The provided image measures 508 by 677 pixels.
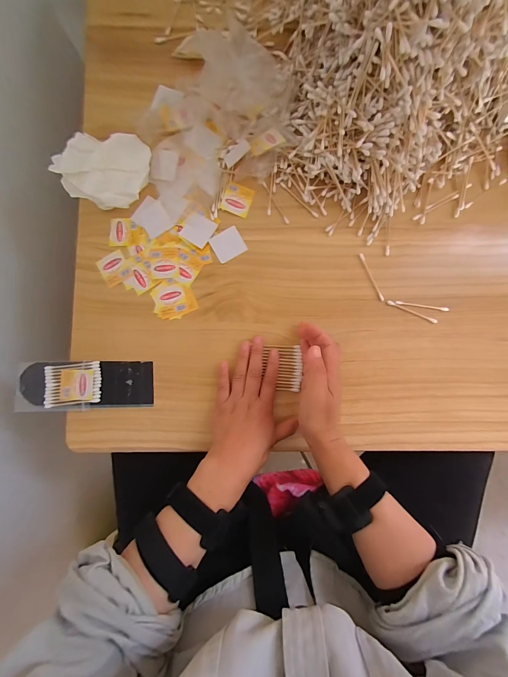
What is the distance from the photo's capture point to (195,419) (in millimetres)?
366

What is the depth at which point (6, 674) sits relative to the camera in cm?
18.4

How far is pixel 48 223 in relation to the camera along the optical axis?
1.814 ft

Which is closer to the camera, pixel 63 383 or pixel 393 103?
pixel 393 103

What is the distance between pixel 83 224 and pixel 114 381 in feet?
0.733

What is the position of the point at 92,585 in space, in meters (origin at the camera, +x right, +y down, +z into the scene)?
(-0.124, 0.191, 0.212)

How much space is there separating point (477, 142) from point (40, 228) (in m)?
0.745

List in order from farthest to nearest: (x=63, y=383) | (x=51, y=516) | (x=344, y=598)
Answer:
(x=51, y=516) → (x=63, y=383) → (x=344, y=598)

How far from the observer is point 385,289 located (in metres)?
0.382

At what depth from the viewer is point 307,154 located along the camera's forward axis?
0.356 meters

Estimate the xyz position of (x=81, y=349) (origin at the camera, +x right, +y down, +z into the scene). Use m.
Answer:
(-0.229, 0.015, 0.365)

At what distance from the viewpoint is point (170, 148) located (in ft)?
1.225

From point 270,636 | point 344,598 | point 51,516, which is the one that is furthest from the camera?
point 51,516

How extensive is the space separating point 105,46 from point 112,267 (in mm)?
336

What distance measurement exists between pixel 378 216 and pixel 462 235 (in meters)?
0.122

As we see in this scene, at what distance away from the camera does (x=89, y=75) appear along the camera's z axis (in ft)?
1.324

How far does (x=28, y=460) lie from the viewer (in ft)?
1.418

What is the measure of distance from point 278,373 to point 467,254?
1.028 feet

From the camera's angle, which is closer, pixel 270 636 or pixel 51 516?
pixel 270 636

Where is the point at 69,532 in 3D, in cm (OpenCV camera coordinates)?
(-34.9, 36.8, 52.1)

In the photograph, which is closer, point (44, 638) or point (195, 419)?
point (44, 638)

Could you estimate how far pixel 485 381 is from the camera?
0.372 metres

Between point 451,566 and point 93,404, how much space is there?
41.0 centimetres
